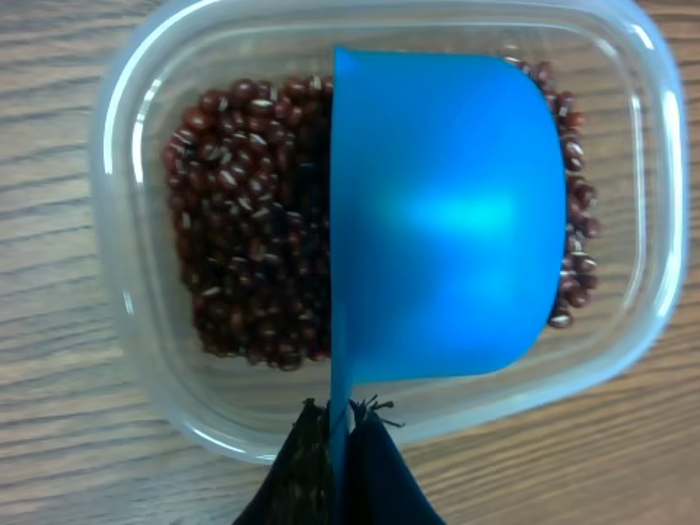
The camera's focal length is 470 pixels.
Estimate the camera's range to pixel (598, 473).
About 24.0 cm.
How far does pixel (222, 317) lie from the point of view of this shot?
That's 15.1 cm.
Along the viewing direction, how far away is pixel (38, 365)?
Its depth is about 16.6 cm.
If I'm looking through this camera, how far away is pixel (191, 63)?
I'd estimate 16.8 cm.
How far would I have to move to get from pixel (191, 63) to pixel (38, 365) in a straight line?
The distance is about 12.0 cm.
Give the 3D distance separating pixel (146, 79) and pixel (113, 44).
Estimated: 1.5 cm.
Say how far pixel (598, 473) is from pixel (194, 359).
approx 20.8 cm
